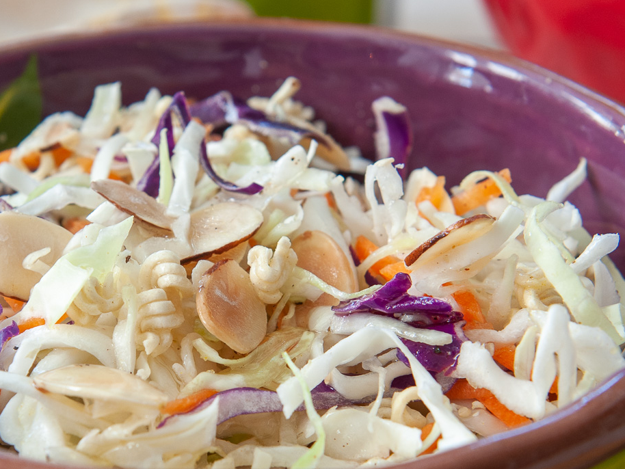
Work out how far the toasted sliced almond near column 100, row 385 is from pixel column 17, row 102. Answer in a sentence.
As the crow flies, the toasted sliced almond near column 100, row 385 to pixel column 17, row 102 is 0.123 m.
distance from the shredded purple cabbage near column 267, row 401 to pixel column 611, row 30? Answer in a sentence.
The segment joining the shredded purple cabbage near column 267, row 401 and pixel column 611, row 30 has a length of 0.206 m.
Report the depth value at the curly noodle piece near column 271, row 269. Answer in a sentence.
Along the camera's viewing axis, the curly noodle piece near column 271, row 269 is 0.258 m out.
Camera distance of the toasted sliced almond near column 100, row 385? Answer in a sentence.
The camera is separated from the toasted sliced almond near column 100, row 385 by 0.237 m.
